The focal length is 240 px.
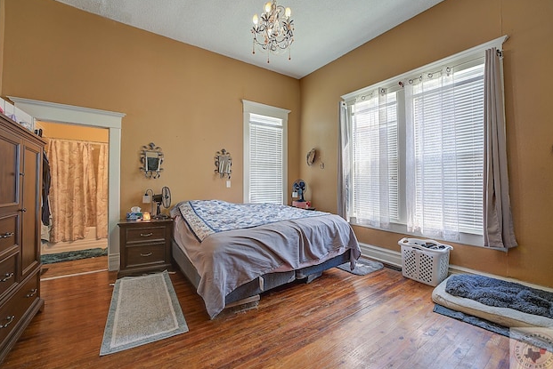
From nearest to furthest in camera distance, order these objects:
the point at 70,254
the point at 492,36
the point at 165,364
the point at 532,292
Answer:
the point at 165,364, the point at 532,292, the point at 492,36, the point at 70,254

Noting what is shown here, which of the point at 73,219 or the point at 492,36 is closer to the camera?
the point at 492,36

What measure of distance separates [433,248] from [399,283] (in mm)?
591

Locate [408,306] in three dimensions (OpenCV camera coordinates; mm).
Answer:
(1307, 1208, 2398)

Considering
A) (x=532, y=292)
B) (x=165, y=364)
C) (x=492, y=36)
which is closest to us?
(x=165, y=364)

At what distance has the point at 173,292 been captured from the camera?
2.67 metres

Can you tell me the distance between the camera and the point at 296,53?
4.32 meters

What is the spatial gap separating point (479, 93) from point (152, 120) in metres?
4.33

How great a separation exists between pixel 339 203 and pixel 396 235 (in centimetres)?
104

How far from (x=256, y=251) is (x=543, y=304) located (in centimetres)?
253

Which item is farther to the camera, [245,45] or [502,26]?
[245,45]

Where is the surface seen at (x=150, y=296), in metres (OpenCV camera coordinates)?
(-1.34, 1.18, 2.55)

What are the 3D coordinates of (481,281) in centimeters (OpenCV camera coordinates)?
(216, 102, 255)

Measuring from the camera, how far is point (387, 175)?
366 centimetres

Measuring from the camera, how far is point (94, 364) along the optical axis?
1.62 meters

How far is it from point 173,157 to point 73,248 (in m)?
2.48

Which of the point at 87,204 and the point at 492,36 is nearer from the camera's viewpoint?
the point at 492,36

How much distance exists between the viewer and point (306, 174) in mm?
5188

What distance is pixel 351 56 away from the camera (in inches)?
167

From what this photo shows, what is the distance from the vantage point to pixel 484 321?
82.6 inches

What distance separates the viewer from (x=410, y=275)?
303 centimetres

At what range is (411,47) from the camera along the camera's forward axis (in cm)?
341

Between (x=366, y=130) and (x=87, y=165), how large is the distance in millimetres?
5025
